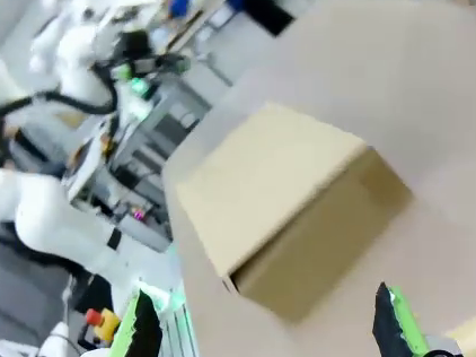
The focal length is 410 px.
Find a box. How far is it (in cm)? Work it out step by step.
Position in the image: (294, 196)
Edges: (218, 274), (351, 134)
Size in pixels = √((351 − 218)² + (274 − 134)²) = 193 px
Real size ≈ 18.1 cm
Distance from the camera = focal length × real size ÷ size in pixels = 410 × 18.1 ÷ 193 = 38.5 cm
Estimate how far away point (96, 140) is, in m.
2.576
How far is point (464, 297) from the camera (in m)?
0.297
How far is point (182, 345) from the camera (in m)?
0.771
